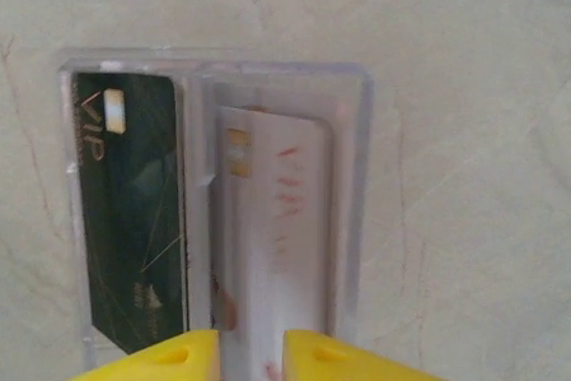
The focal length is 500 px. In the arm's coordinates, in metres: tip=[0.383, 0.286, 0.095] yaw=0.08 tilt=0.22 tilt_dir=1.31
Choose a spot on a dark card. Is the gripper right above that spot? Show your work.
Dark card: pixel (129, 212)
Where the gripper would land: (241, 282)
Gap right in the picture: about -0.029 m
Gap up in the picture: about 0.013 m
Picture right, in the arm's axes = (cos(yaw), sin(yaw)) = (cos(0.08), sin(0.08)) = (0.997, 0.080)
Picture up, in the arm's axes = (-sin(yaw), cos(yaw)) = (-0.080, 0.997)
Move = gap right * picture right + gap up * picture up = -0.029 * (0.997, 0.080) + 0.013 * (-0.080, 0.997) = (-0.030, 0.011) m
Goal = tip + move = (0.383, 0.286) + (-0.030, 0.011) = (0.353, 0.297) m
Distance to move = sqrt((-0.030)^2 + 0.011^2) = 0.032 m
Lined up (within 0.02 m)? 0.032 >= 0.02, so no
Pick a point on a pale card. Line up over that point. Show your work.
Pale card: pixel (281, 219)
Where the gripper would land: (241, 282)
Gap right in the picture: about 0.008 m
Gap up in the picture: about 0.018 m
Picture right, in the arm's axes = (cos(yaw), sin(yaw)) = (cos(0.08), sin(0.08)) = (0.997, 0.080)
Picture up, in the arm's axes = (-sin(yaw), cos(yaw)) = (-0.080, 0.997)
Move = gap right * picture right + gap up * picture up = 0.008 * (0.997, 0.080) + 0.018 * (-0.080, 0.997) = (0.007, 0.019) m
Goal = tip + move = (0.383, 0.286) + (0.007, 0.019) = (0.390, 0.305) m
Distance to move = sqrt(0.007^2 + 0.019^2) = 0.02025 m
Lined up before the move (within 0.02 m)? 0.02025 >= 0.02, so no
